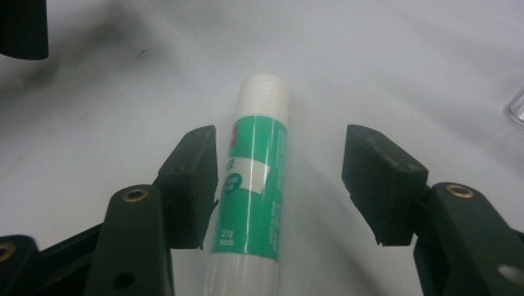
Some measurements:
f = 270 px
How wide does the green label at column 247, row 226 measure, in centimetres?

It's about 2.2 centimetres across.

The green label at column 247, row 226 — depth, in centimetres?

About 9.3 centimetres.

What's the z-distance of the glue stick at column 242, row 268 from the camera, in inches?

3.4 inches, roughly.

